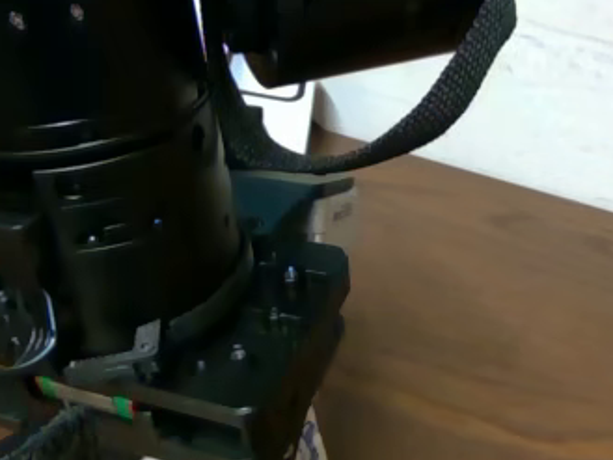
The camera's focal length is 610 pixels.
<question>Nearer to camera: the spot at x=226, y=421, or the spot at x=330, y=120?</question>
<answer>Closer: the spot at x=226, y=421</answer>
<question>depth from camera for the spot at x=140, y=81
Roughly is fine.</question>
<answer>Around 13 centimetres.</answer>
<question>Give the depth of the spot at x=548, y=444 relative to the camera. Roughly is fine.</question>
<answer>I'd estimate 31 centimetres.</answer>
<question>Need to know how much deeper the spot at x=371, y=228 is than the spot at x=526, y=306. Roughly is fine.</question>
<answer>It's 6 centimetres farther away.</answer>
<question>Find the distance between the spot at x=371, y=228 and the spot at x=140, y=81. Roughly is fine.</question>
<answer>Estimated: 36 centimetres.</answer>
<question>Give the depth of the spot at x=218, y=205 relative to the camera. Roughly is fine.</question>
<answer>Roughly 16 centimetres from the viewpoint.</answer>
